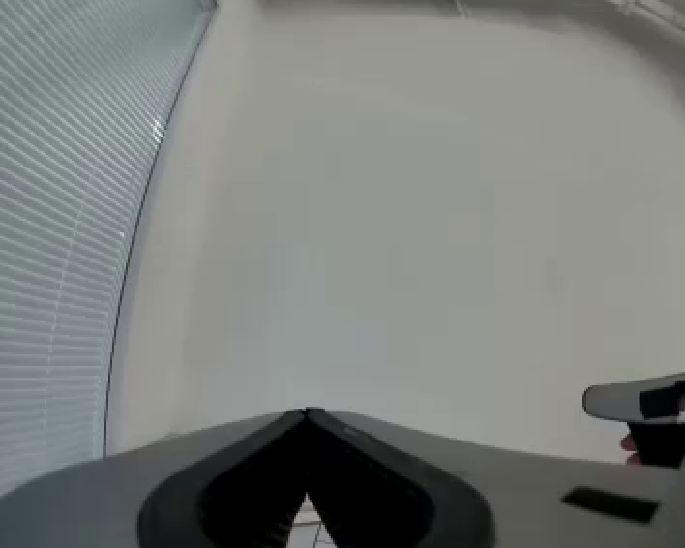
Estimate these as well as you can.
Measured from the camera, the surface at (72, 49) is 36.8 centimeters away.
In camera coordinates, the surface at (161, 35) has a depth of 63.7 centimeters.
Between the surface at (51, 190) and the surface at (515, 186), the greater distance from the camera belongs to the surface at (515, 186).
From the lens, the surface at (467, 235) is about 90.0 centimeters away.
